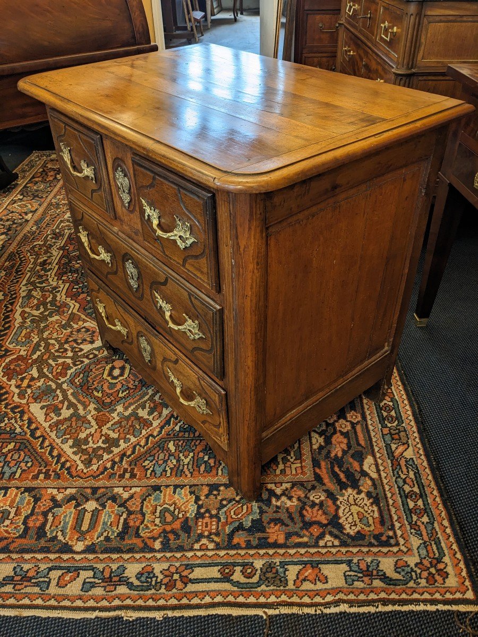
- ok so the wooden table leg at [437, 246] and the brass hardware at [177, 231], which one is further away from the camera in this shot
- The wooden table leg
